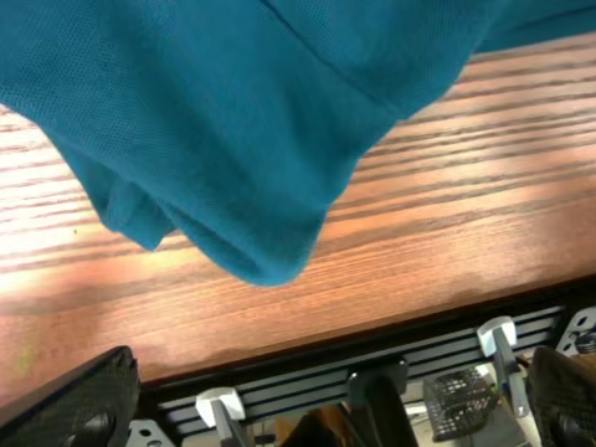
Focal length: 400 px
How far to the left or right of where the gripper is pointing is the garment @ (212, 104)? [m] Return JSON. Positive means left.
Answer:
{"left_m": 0.046}
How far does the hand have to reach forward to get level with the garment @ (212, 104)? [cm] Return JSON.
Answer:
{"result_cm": 8.7}
